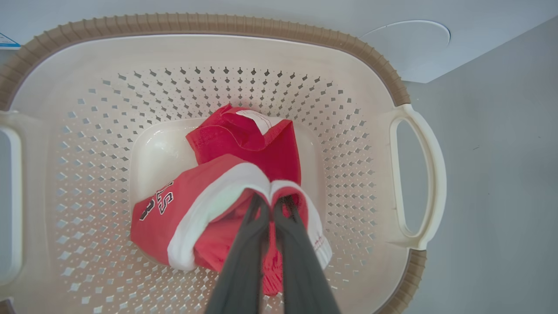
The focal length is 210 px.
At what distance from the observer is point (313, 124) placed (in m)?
0.255

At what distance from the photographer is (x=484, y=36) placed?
0.654ft

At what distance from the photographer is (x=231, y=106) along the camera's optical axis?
23.8cm

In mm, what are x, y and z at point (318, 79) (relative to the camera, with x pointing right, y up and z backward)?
(36, 66, -190)

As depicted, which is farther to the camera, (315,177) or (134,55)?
(315,177)

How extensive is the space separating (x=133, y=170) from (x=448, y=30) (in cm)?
36.0

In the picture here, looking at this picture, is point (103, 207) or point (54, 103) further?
point (103, 207)

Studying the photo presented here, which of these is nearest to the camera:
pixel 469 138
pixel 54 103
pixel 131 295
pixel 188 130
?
pixel 54 103

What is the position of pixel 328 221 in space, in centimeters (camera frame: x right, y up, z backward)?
(5.8, -8.0, -24.6)

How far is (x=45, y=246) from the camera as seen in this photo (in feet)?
0.466

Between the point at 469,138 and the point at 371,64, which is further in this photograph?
the point at 469,138

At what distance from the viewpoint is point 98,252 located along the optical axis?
7.41 inches

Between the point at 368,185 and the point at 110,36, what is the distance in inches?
8.91

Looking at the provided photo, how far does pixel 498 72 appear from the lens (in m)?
0.371

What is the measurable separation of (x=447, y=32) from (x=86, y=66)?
1.006 ft

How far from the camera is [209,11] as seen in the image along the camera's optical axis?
0.538ft

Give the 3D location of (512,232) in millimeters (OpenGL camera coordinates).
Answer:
(395, -132, -334)

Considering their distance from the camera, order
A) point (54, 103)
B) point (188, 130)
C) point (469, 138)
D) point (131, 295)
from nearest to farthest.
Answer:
point (54, 103), point (131, 295), point (188, 130), point (469, 138)

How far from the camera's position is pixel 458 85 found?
347 millimetres

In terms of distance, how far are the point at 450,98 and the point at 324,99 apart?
0.276 meters

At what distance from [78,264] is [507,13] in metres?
0.419

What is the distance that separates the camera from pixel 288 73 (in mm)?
186

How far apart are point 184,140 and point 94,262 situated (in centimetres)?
14.5
